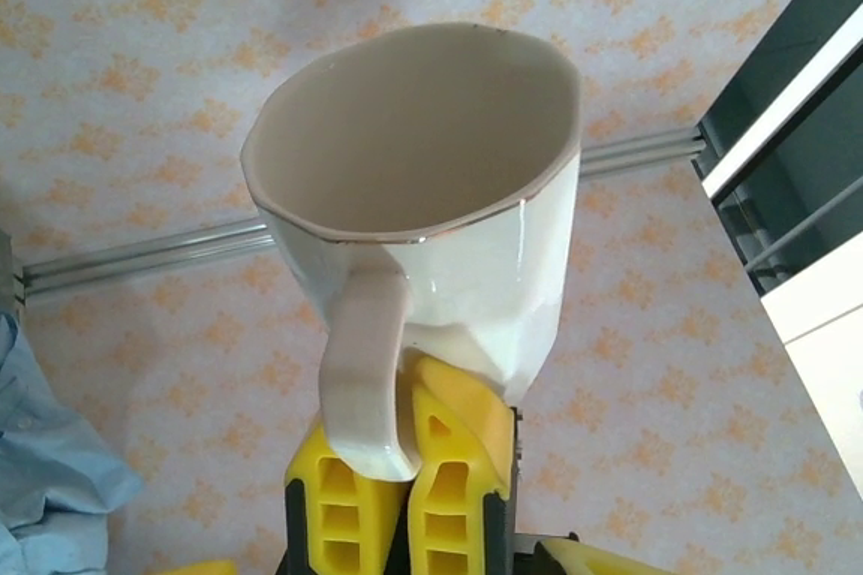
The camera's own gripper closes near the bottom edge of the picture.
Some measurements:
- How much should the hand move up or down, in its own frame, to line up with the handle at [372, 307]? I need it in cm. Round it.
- 3 centimeters up.
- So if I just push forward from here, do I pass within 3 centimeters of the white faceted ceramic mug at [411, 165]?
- No.
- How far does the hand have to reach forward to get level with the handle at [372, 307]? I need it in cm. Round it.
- About 5 centimeters.
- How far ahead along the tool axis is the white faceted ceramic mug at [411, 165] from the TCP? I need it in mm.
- About 123 millimeters.
